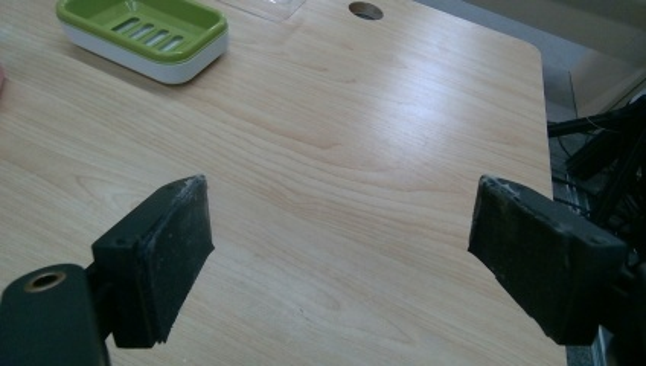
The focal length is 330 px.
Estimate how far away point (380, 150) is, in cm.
29.0
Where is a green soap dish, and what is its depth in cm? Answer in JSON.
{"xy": [162, 37], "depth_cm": 32.5}
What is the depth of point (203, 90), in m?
0.301
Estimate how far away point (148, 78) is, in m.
0.299
